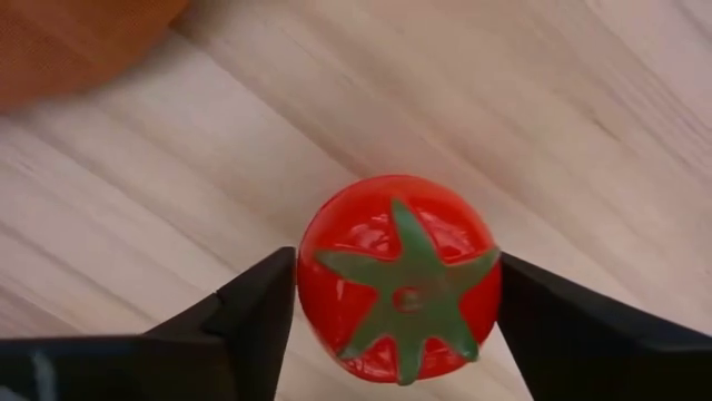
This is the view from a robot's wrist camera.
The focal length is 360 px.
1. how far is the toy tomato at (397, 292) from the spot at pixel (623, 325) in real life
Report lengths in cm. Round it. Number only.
4
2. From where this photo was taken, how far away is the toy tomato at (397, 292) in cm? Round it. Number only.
8
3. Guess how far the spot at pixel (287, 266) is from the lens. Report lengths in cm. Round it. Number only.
9
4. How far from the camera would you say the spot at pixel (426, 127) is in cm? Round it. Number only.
12
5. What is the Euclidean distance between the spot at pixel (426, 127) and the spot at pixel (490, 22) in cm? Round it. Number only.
4
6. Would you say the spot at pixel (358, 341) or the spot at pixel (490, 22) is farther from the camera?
spot at pixel (490, 22)
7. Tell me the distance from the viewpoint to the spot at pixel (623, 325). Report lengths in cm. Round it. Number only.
6
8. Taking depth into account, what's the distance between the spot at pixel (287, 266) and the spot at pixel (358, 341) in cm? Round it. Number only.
3
